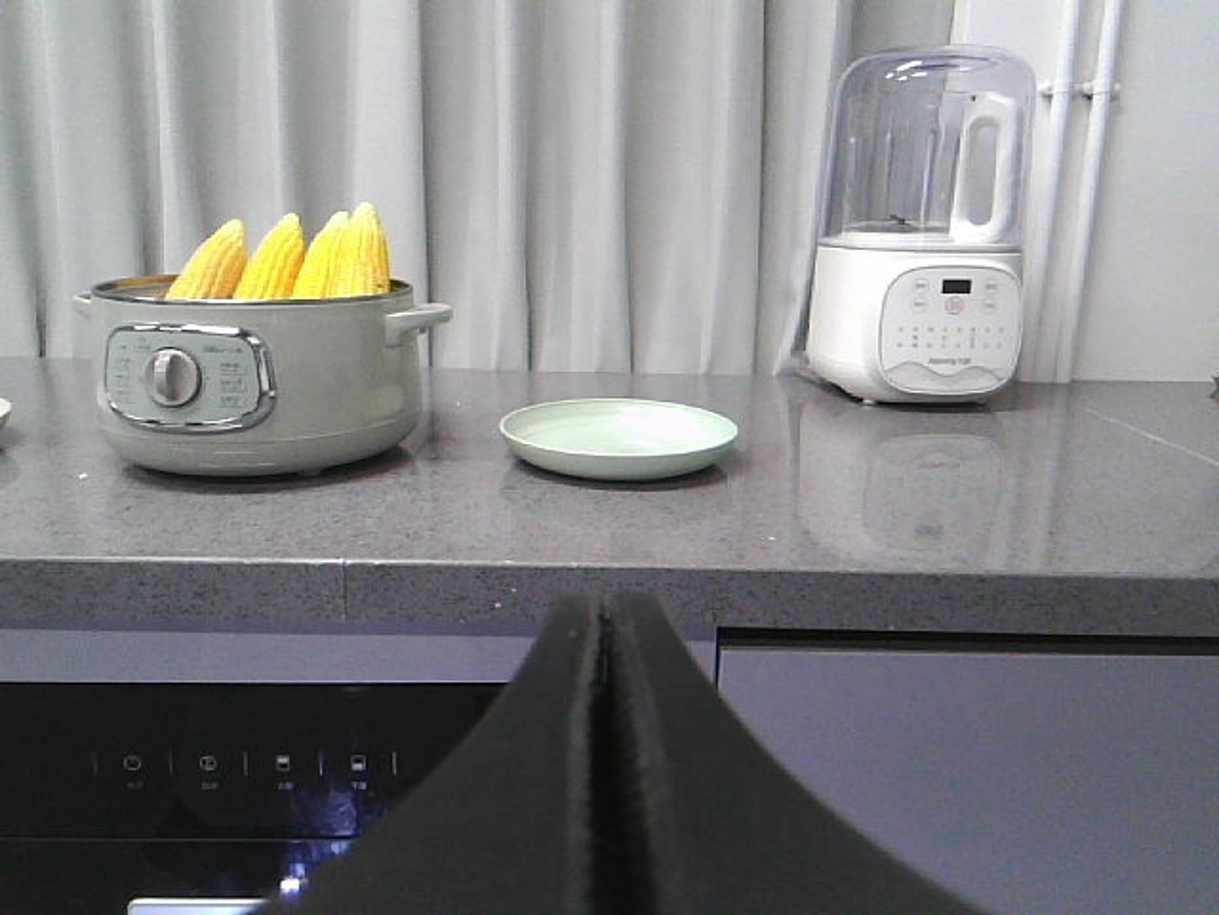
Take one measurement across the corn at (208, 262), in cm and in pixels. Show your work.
True size ≈ 4.5 cm
Edge pixels: (193, 252), (237, 282)
Size in pixels = √((237 − 193)² + (282 − 252)²) = 53 px
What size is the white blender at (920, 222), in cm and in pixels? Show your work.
True size ≈ 36.1 cm
Edge pixels: (909, 402), (931, 48)
Size in pixels = √((931 − 909)² + (402 − 48)²) = 355 px
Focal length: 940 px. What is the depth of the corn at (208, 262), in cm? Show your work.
Depth = focal length × true size ÷ size in pixels = 940 × 4.5 ÷ 53 = 79.8 cm
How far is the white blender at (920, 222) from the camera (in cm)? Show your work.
Depth = focal length × true size ÷ size in pixels = 940 × 36.1 ÷ 355 = 95.6 cm
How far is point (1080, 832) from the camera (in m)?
0.634
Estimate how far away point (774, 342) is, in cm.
119.0
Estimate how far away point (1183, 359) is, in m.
1.219
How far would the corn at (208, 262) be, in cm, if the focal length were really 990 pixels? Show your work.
Depth = focal length × true size ÷ size in pixels = 990 × 4.5 ÷ 53 = 84.1 cm
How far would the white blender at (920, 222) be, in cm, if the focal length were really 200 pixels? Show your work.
Depth = focal length × true size ÷ size in pixels = 200 × 36.1 ÷ 355 = 20.3 cm
